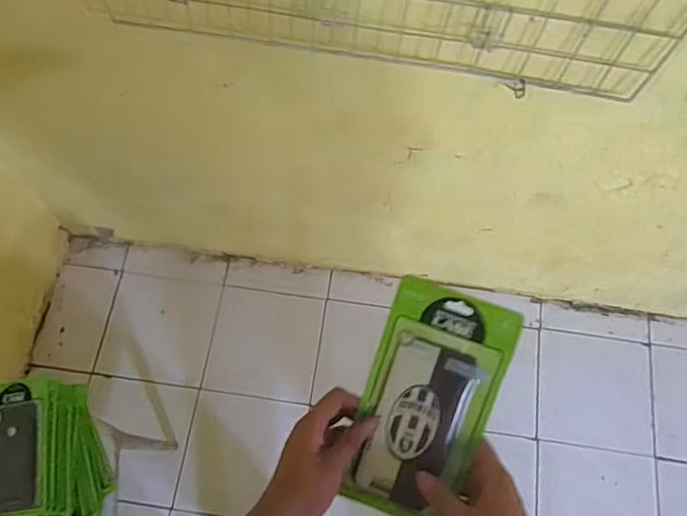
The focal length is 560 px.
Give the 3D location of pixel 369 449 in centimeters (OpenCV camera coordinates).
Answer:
(2.3, 17.3, 50.1)

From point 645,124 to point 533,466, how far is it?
34.95 inches

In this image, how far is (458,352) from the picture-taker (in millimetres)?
494

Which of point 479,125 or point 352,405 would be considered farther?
point 479,125

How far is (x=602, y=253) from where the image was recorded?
1295mm

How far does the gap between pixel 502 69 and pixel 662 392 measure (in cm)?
108.6

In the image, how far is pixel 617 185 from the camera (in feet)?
3.38

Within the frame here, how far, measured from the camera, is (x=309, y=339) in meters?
1.49

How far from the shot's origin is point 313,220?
4.376ft

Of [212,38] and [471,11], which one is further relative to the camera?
[212,38]

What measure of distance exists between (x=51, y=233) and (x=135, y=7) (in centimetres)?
88.1

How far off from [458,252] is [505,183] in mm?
320

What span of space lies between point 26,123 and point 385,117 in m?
0.83

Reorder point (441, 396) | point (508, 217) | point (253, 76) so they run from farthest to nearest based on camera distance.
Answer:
point (508, 217) → point (253, 76) → point (441, 396)

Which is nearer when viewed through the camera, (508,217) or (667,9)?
(667,9)

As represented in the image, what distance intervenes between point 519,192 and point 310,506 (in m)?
0.81

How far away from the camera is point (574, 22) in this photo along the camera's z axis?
2.351 ft

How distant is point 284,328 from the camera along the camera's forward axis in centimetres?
149.8

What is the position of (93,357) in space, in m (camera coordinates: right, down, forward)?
(-0.654, 0.263, 1.457)

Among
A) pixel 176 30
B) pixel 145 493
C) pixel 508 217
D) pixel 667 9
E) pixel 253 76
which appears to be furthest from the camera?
pixel 145 493

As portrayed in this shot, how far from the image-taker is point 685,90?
797 mm

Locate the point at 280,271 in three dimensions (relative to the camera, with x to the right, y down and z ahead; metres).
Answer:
(-0.175, 0.040, 1.570)

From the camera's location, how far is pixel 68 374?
1414 millimetres
